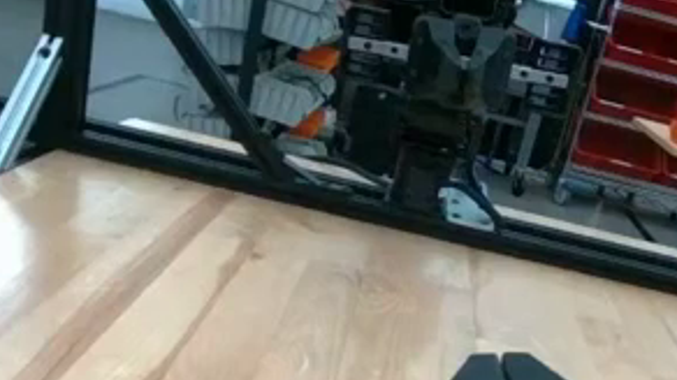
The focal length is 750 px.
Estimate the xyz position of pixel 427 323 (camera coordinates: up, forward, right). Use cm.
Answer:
(-9.9, 54.4, 6.7)

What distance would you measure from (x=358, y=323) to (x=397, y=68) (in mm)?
201

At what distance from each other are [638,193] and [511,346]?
350.4cm

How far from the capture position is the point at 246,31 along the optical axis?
2682 millimetres

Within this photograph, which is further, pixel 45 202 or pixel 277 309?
pixel 45 202

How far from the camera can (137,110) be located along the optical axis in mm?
3960

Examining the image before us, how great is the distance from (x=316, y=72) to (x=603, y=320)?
2.530 m

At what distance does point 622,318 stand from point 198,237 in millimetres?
368

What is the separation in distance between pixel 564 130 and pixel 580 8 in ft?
2.147

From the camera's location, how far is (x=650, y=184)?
3.705 meters

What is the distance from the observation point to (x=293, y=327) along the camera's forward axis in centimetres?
49.8

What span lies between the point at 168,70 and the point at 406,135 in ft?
12.454

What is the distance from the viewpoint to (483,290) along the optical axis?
0.624 metres

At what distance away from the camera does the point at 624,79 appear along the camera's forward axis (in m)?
3.767

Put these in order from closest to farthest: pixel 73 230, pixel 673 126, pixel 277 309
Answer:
pixel 277 309
pixel 73 230
pixel 673 126

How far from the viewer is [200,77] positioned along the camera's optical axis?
2.409 feet

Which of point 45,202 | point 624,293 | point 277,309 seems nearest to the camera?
point 277,309

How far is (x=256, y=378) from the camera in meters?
0.431

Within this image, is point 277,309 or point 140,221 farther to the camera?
point 140,221

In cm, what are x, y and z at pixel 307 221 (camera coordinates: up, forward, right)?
(-3.1, 70.8, -2.7)

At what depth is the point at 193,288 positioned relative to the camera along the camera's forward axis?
1.730ft

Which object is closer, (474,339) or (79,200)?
(474,339)

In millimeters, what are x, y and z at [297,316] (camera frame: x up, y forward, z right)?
(-88, 517, -27)
